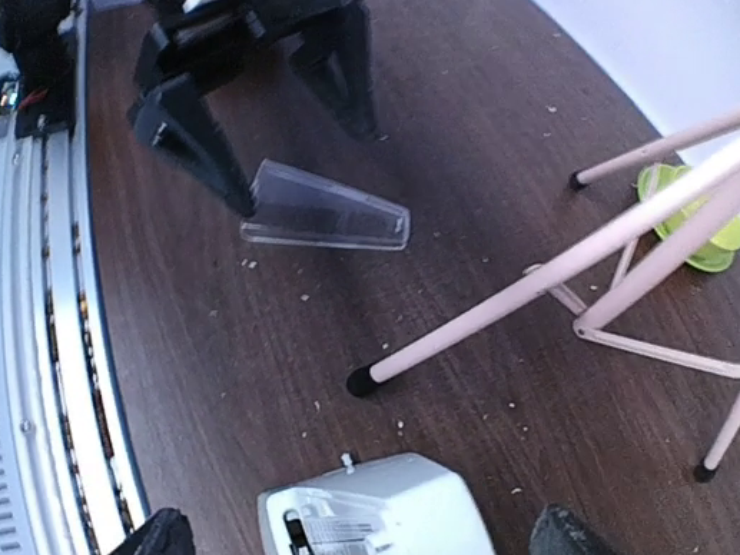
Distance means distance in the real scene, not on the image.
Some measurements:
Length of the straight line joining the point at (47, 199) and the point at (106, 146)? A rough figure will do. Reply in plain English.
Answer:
Between the point at (47, 199) and the point at (106, 146), the distance is 80 mm.
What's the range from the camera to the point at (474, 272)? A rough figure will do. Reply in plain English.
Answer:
From where the picture was taken, the point at (474, 272) is about 413 mm away.
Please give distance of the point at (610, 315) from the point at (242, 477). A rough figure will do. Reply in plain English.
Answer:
The straight-line distance between the point at (610, 315) and the point at (242, 477) is 287 mm.
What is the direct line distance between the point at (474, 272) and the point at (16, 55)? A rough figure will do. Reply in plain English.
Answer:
As the crow flies, the point at (474, 272) to the point at (16, 55) is 512 mm.
